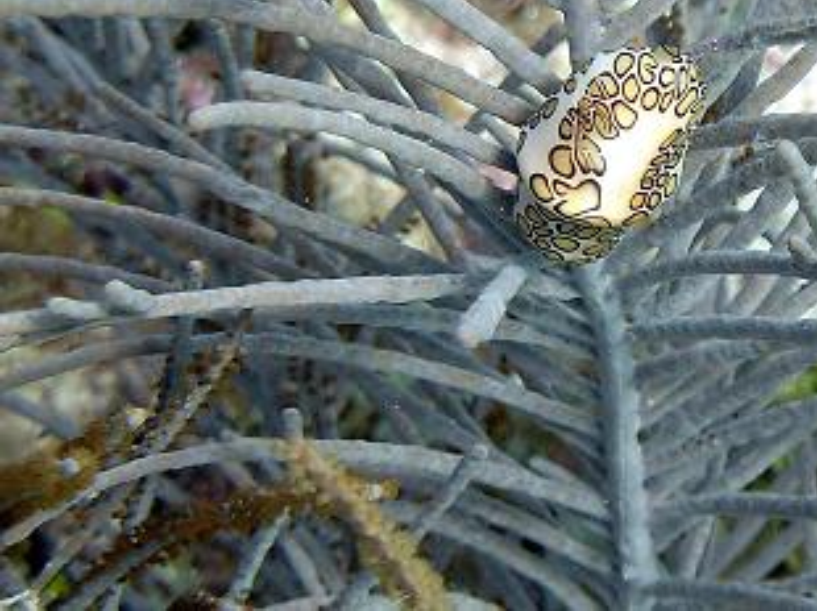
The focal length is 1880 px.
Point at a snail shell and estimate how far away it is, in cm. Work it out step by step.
Position in the image: (607, 151)
Opposite edges: (538, 248), (676, 53)
Size in pixels = sqrt((676 - 538)^2 + (248 - 53)^2) = 239 px
Physical size ≈ 2.5 cm
Depth = focal length * physical size / size in pixels = 1880 * 2.5 / 239 = 19.7 cm
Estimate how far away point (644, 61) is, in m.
0.20
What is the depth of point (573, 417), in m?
0.23
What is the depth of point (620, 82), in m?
0.20
